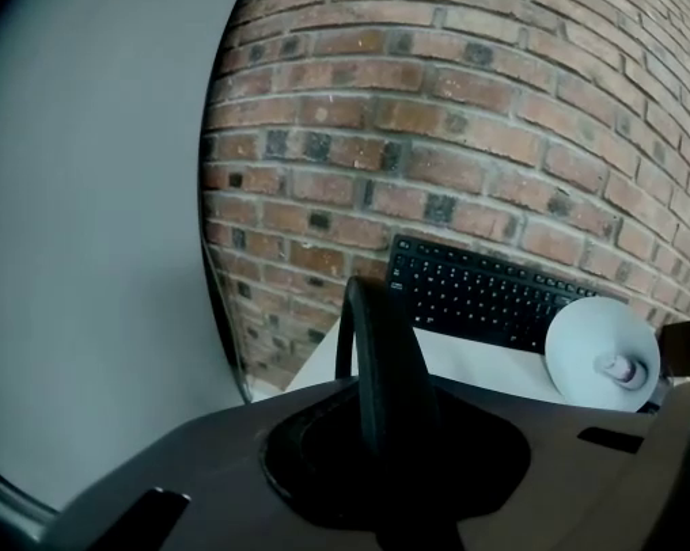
Operator: Say how far pixel <548, 292> is from pixel <383, 113>. Measure in mm. Number only.
Robot: 344
Operator: What's the as-the-crow-flies distance from pixel <572, 224> to pixel <484, 383>, in mm? Number only.
Robot: 262
Operator: Can you tell how far pixel <572, 224> is from the camera, in mm? Number only.
Robot: 181
Operator: Report the depth value at pixel <484, 383>. Measure in mm. Number only.
Robot: 190
Operator: distance from camera to pixel <375, 95>, in mm? Number only.
Robot: 227
Operator: How much distance separates the camera from pixel <443, 247>, in mm? Number only.
Robot: 246
Operator: What's the distance to pixel <246, 392> from the camera position, in mm? Number only.
Robot: 554
